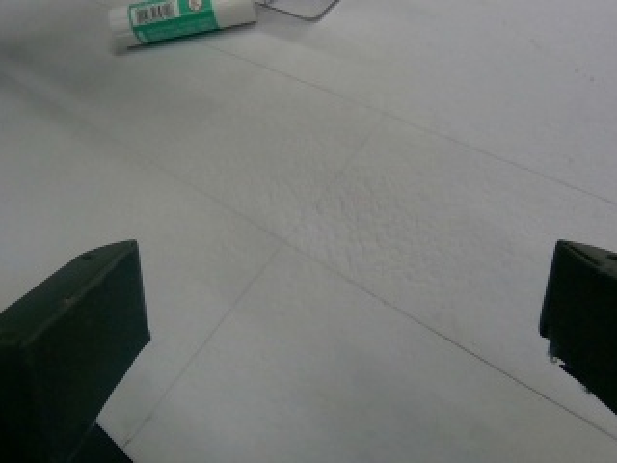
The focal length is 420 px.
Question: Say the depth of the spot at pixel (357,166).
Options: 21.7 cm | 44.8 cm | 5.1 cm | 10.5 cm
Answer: 21.7 cm

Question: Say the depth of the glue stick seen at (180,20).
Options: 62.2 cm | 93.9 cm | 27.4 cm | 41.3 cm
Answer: 27.4 cm

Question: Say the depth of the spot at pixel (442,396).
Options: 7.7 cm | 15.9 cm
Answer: 15.9 cm

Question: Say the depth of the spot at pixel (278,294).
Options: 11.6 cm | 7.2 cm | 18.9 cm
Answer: 18.9 cm

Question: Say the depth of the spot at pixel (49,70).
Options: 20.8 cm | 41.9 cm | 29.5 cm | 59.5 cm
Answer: 29.5 cm

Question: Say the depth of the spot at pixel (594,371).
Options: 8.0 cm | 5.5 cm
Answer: 8.0 cm

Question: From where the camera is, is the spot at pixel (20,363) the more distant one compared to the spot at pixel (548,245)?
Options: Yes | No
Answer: No

